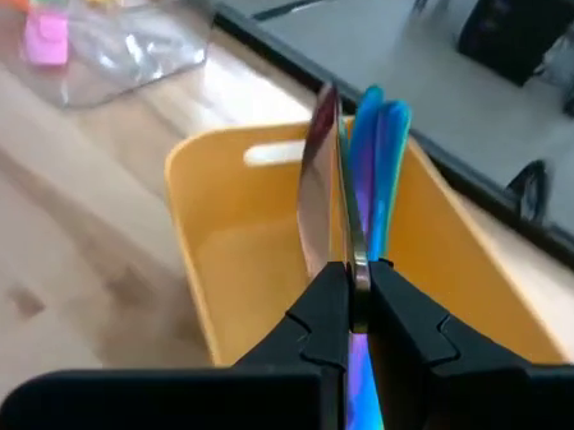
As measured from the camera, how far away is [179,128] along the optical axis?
13.02 inches

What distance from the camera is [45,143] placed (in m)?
0.294

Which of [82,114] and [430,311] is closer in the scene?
[430,311]

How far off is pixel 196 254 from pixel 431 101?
205.2 cm

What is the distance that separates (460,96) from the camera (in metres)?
2.148

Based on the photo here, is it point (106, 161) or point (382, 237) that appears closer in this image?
point (382, 237)

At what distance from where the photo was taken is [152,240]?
0.266 m

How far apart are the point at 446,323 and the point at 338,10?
268.1cm

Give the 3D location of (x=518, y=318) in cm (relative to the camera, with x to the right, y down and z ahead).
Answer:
(11.9, 5.3, 20.4)

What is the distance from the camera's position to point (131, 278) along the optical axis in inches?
9.75

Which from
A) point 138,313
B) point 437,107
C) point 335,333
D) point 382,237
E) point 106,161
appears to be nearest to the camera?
point 335,333

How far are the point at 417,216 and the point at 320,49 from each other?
2.054 meters

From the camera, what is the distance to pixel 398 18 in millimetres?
2560

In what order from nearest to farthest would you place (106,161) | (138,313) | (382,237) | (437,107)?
(382,237), (138,313), (106,161), (437,107)

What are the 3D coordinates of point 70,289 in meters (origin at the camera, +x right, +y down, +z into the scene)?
(-0.116, 0.040, 0.237)

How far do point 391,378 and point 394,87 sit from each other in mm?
2153

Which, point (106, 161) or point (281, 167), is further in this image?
point (106, 161)

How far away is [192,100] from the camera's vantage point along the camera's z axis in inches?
13.93

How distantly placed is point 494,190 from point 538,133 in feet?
7.068

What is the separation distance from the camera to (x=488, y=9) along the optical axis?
2.182m

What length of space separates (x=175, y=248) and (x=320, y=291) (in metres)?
0.195

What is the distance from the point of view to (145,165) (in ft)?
0.987

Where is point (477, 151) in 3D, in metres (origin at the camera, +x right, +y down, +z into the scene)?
(0.894, -0.300, 1.881)
